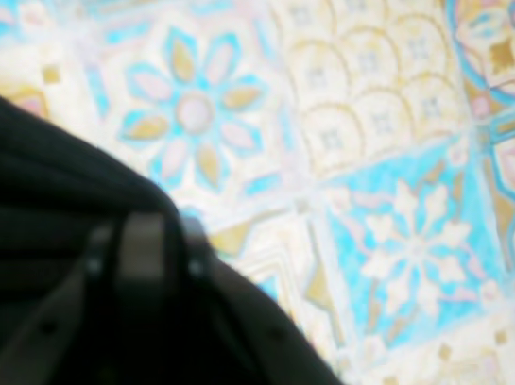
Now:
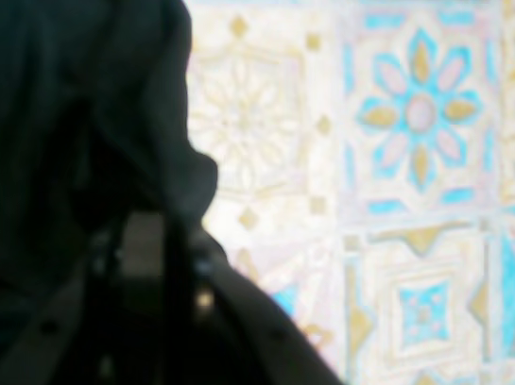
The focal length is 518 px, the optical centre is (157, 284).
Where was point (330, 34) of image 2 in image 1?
[68, 61]
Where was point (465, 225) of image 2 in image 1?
[279, 212]
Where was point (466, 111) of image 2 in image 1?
[249, 97]
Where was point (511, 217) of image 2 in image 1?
[332, 190]
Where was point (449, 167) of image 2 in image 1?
[244, 158]
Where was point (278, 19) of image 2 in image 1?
[5, 62]
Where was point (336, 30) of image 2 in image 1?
[75, 55]
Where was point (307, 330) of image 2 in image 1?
hidden
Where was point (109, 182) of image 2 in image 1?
out of view
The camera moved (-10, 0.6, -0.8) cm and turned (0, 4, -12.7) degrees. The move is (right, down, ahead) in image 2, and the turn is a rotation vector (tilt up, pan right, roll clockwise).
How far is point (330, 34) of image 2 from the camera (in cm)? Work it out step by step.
Same point in image 1: (68, 61)
Lens distortion: small
Without the rotation = (68, 61) rotated by (0, -4, 12.7) degrees = (83, 40)
Parallax in x = 83 − 330 = -247 px
Pixels from centre = 83 − 157 = -74 px
Depth = (focal length × move right − pixels from centre × move ahead) ÷ parallax = (518 × (-10) − (-74) × (-0.8)) ÷ (-247) = (-5180 − 59.2) ÷ (-247) = -5239.2 ÷ (-247) = 21.2 cm
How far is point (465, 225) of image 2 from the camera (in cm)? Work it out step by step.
Same point in image 1: (279, 212)
Lens distortion: small
Without the rotation = (279, 212) rotated by (0, -4, 12.7) degrees = (254, 237)
Parallax in x = 254 − 465 = -211 px
Pixels from centre = 254 − 157 = 97 px
Depth = (focal length × move right − pixels from centre × move ahead) ÷ parallax = (518 × (-10) − 97 × (-0.8)) ÷ (-211) = (-5180 − (-77.6)) ÷ (-211) = -5102.4 ÷ (-211) = 24.2 cm
